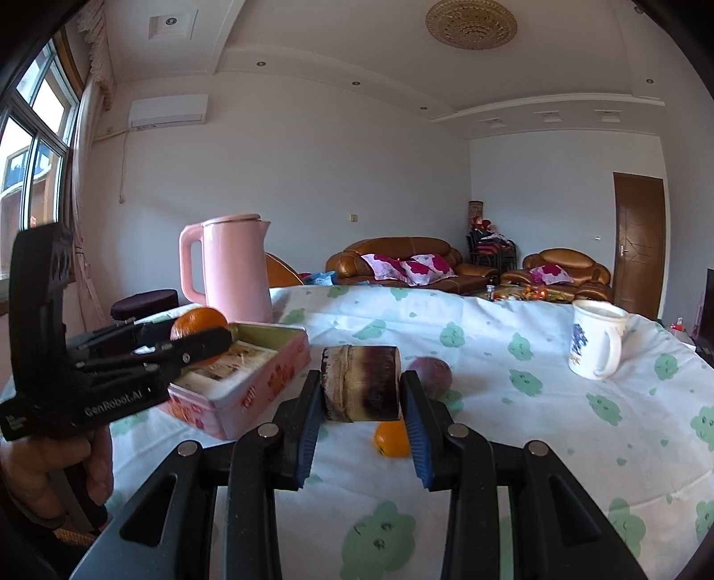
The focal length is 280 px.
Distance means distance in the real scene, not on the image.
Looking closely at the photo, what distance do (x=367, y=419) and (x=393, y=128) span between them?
3.96 metres

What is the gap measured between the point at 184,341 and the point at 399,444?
17.2cm

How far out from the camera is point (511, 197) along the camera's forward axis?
3.71 m

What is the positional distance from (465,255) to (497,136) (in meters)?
2.27

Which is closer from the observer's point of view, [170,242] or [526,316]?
[526,316]

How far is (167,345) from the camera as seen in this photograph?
0.13 metres

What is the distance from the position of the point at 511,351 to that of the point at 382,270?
229.2cm

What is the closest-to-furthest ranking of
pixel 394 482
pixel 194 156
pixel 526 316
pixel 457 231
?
pixel 394 482
pixel 526 316
pixel 194 156
pixel 457 231

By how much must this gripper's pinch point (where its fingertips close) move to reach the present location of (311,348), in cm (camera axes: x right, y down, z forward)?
(-7.9, 2.9, 29.6)

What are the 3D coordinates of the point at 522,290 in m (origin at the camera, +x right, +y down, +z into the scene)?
(1.354, -0.142, 2.004)

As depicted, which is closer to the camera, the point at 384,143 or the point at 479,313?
the point at 479,313

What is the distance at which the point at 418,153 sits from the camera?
11.433 ft

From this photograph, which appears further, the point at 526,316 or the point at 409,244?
the point at 409,244

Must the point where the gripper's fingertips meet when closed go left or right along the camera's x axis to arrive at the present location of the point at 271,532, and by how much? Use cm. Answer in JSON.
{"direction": "left", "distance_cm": 2.1}

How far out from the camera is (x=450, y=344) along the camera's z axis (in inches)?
16.86

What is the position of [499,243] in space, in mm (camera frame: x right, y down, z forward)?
(2102, -958, 3684)

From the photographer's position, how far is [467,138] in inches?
158.83

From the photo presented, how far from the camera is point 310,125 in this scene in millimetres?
2525

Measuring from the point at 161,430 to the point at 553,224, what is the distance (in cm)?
453.9

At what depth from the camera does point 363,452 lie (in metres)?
0.21

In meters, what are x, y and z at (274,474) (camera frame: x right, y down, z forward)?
(-0.024, 0.047, 0.064)

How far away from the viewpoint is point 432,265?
10.009 feet

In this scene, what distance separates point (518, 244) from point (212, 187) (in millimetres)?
4249

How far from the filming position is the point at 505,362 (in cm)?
35.7

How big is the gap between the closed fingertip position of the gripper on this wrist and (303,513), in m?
0.12

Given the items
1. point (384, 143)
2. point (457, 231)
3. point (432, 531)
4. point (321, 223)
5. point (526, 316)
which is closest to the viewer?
point (432, 531)

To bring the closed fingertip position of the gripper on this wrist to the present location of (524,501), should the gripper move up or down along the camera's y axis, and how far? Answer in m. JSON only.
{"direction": "down", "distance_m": 0.016}
